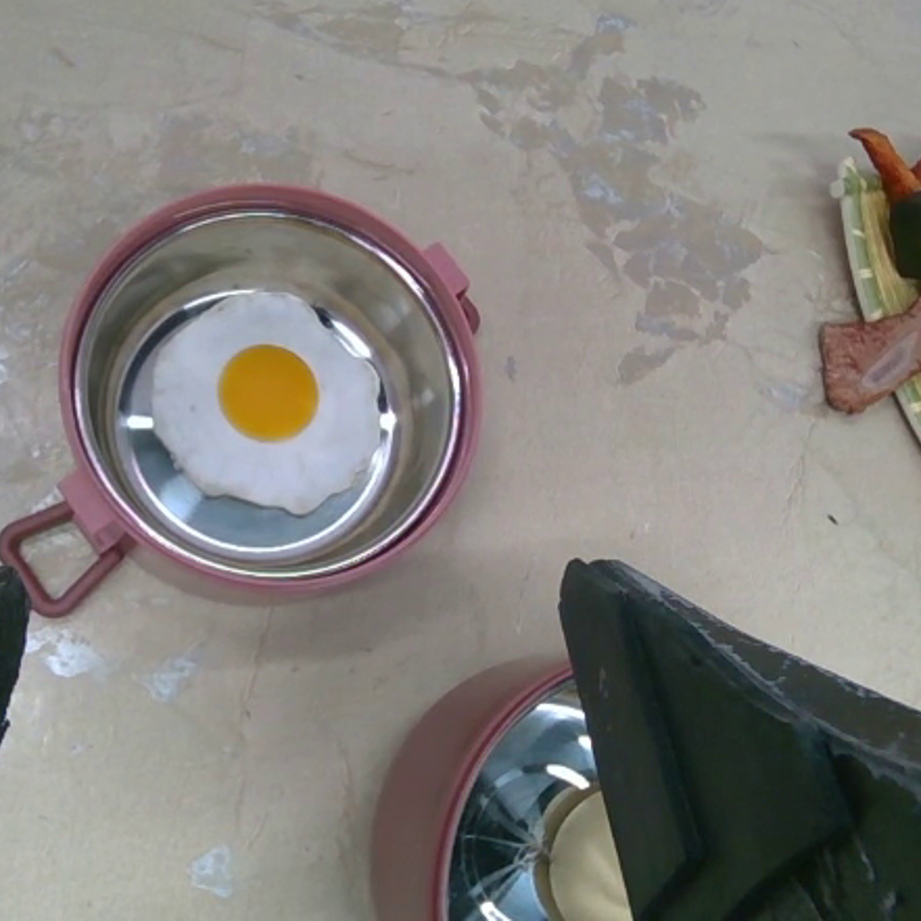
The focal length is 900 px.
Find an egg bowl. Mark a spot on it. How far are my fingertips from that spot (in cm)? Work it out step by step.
Where the fingertips would meet: pixel (309, 575), depth ≈ 14.8 cm
Egg bowl: pixel (249, 241), depth ≈ 33.9 cm
Ahead = object depth − fingertip depth = 33.9 − 14.8 = 19.1 cm
Right of the fingertips ≈ -3.3 cm
Down from the fingertips ≈ -9.5 cm
Distance = √(ahead² + right² + down²) = √(19.1² + (-3.3)² + (-9.5)²) = 21.6 cm
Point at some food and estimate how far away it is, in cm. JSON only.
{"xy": [876, 351], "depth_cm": 42.5}
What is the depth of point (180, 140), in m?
0.393
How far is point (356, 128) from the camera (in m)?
0.415
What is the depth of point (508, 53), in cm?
44.7
